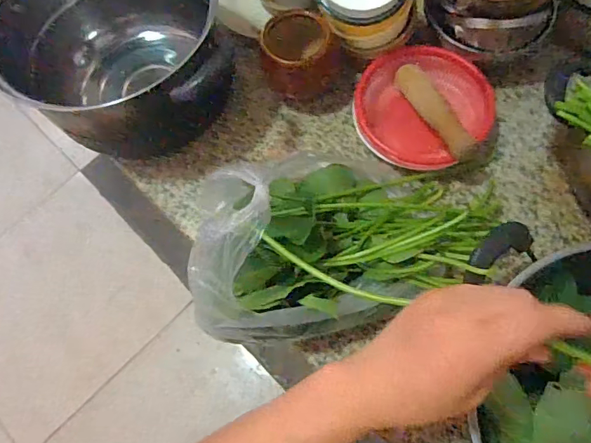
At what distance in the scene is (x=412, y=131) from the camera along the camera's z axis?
61.2 cm

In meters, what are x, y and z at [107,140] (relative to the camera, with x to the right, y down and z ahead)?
(-0.242, -0.105, 0.621)

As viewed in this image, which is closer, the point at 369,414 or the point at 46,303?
the point at 369,414

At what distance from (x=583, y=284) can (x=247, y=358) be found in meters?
0.944

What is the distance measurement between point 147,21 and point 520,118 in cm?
55.6

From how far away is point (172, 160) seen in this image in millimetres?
647

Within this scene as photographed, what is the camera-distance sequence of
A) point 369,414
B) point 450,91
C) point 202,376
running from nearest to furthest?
point 369,414 < point 450,91 < point 202,376

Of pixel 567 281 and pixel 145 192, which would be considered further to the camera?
pixel 145 192

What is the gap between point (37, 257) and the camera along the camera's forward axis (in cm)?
159.7

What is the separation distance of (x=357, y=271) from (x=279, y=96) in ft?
0.970

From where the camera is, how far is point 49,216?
1624mm

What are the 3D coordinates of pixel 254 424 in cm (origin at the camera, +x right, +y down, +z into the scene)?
(-2.7, 13.4, 30.9)

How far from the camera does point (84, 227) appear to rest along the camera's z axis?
1645 mm

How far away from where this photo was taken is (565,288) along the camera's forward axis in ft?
1.718

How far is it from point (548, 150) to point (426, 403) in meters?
0.502

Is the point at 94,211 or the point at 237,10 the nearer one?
the point at 237,10

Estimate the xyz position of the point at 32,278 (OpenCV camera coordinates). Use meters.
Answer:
(-0.853, 0.187, 1.578)

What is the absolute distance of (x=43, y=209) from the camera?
1.623 meters

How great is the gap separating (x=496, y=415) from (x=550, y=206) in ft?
0.992

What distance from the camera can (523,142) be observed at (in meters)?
0.620

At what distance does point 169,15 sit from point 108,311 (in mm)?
1213

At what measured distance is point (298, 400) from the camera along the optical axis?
30.2 centimetres

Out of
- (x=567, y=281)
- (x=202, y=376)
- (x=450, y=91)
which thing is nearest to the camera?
(x=567, y=281)
